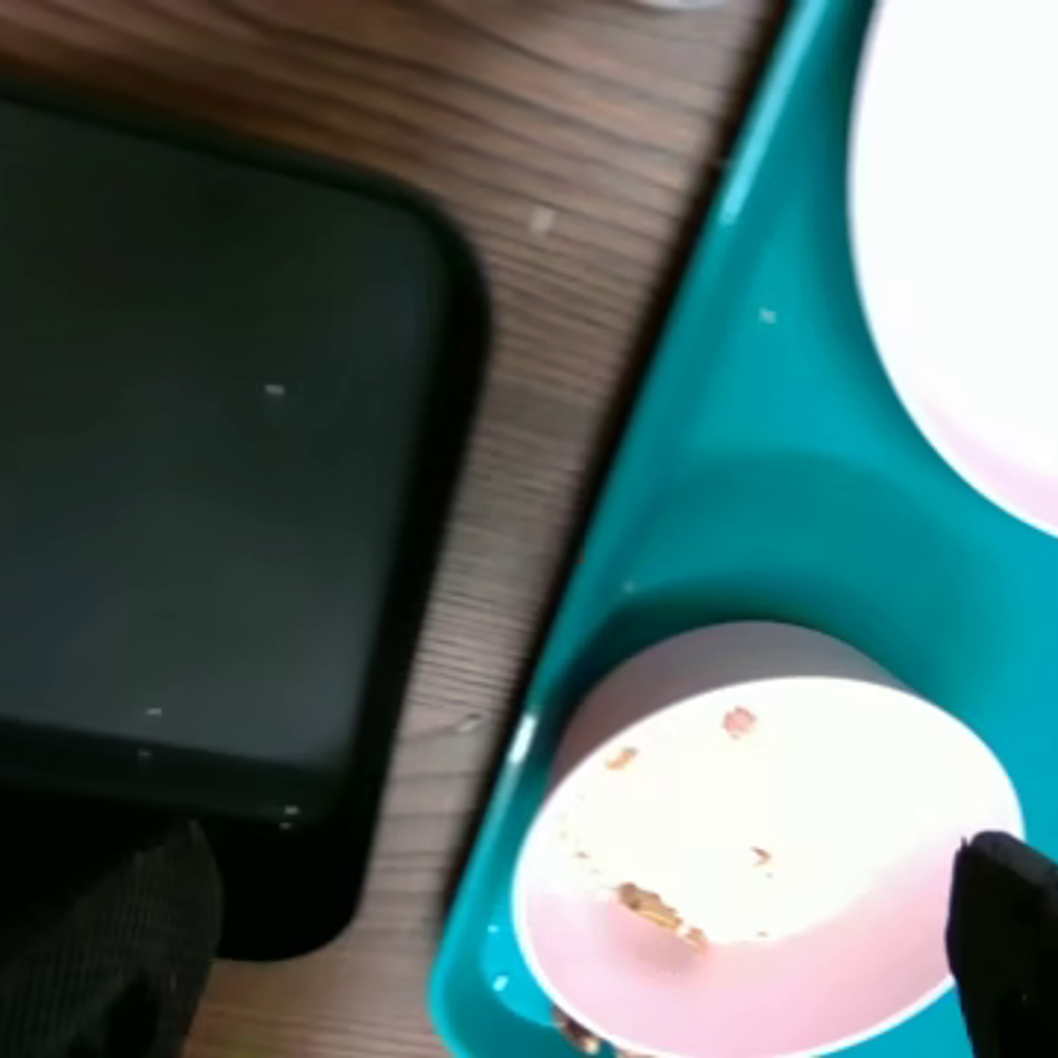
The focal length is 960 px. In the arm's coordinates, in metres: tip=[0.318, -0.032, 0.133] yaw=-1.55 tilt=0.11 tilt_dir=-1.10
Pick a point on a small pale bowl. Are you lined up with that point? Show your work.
Small pale bowl: at (803, 994)
Going straight down, the gripper lands at: (526, 438)
Gap right in the image ≈ 0.070 m
Gap up in the image ≈ -0.145 m
Image right, in the arm's axes = (cos(yaw), sin(yaw)) = (cos(-1.55), sin(-1.55)) = (0.021, -1.000)
Image up, in the arm's axes = (-sin(yaw), cos(yaw)) = (1.000, 0.021)
Move = gap right · image right + gap up · image up = 0.070 · (0.021, -1.000) + (-0.145) · (1.000, 0.021) = (-0.144, -0.073) m
New position = tip + move = (0.318, -0.032) + (-0.144, -0.073) = (0.174, -0.105) m
Distance to move = √((-0.144)² + (-0.073)²) = 0.161 m
Lined up (within 0.02 m)? 0.161 ≥ 0.02, so no
